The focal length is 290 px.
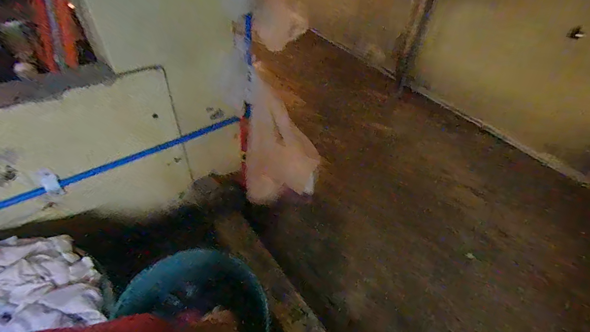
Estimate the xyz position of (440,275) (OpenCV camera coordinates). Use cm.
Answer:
(61.0, 45.9, 121.7)

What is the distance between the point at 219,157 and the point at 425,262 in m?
1.099

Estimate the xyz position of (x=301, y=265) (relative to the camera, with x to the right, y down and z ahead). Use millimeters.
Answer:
(26, 393, 1141)

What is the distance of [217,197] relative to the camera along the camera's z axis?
1.312m

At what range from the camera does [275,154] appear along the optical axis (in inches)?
57.55

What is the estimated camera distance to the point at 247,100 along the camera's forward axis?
131.0 centimetres

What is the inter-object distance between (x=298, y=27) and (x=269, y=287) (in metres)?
1.141

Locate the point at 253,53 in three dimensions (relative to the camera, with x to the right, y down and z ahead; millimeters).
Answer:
(-174, -477, 1226)

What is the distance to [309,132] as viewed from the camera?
5.137 ft

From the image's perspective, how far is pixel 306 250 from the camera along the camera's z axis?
117.7 centimetres

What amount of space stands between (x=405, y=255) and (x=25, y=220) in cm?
140.9

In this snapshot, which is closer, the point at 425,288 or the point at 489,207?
the point at 425,288

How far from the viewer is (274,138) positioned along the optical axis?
1.442 m

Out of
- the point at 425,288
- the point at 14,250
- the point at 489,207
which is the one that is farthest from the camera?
the point at 489,207

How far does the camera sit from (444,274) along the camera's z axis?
1.241 meters

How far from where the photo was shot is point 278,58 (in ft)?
4.434

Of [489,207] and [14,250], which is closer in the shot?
[14,250]

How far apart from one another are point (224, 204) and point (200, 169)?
1.001ft

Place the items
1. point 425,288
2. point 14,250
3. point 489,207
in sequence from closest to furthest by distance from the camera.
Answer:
point 14,250, point 425,288, point 489,207

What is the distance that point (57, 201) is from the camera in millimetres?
1028

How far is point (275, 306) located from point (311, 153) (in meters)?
0.799

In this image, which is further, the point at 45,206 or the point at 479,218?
the point at 479,218

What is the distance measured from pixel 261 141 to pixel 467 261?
1081mm
